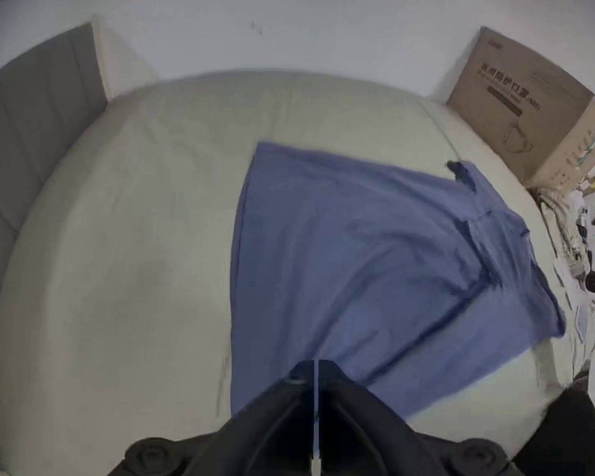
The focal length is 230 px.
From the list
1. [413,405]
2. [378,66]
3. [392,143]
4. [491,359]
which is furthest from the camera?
[378,66]

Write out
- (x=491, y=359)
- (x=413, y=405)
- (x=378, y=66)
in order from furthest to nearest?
(x=378, y=66), (x=491, y=359), (x=413, y=405)

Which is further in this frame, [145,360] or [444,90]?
[444,90]

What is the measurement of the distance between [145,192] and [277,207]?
22.4cm

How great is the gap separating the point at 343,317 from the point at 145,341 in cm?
22.5

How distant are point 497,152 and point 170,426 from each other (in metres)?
1.182

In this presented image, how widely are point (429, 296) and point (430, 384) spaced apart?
115mm

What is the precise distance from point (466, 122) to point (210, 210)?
110.9 cm

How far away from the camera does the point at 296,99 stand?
22.24 inches

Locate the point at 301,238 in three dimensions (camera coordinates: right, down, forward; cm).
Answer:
(0.5, 0.0, 29.8)

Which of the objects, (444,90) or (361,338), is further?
(444,90)

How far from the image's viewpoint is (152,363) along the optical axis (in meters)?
0.191

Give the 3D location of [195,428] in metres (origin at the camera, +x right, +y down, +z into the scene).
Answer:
(-0.106, 0.182, 0.160)

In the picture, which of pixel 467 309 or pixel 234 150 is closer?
pixel 467 309

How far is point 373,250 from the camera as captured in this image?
0.972 ft

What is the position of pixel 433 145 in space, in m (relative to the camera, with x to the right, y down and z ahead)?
(0.357, -0.260, 0.525)

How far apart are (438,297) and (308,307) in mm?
177

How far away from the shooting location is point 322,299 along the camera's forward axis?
9.92 inches

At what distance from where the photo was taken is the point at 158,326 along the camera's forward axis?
0.216 meters

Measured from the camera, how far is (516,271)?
0.301m

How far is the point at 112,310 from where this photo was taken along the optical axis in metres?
0.216

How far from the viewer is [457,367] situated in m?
0.211

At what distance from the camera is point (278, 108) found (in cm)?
51.5
